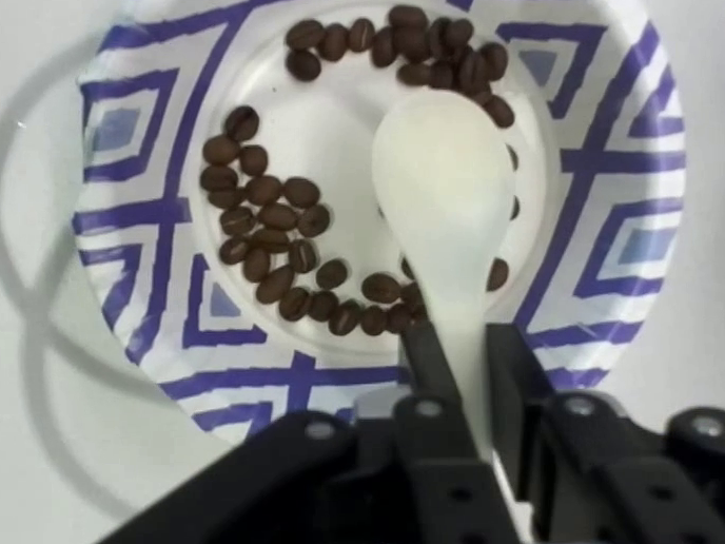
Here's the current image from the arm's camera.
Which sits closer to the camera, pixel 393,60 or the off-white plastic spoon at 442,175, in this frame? The off-white plastic spoon at 442,175 is the nearer one.
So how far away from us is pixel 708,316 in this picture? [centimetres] Looks like 24.4 centimetres.
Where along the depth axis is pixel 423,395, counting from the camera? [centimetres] It's about 13.0 centimetres away.
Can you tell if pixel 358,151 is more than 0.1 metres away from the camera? yes
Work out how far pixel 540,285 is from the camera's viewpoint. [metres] It's 0.229 metres away.
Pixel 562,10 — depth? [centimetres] It's about 19.8 centimetres away.
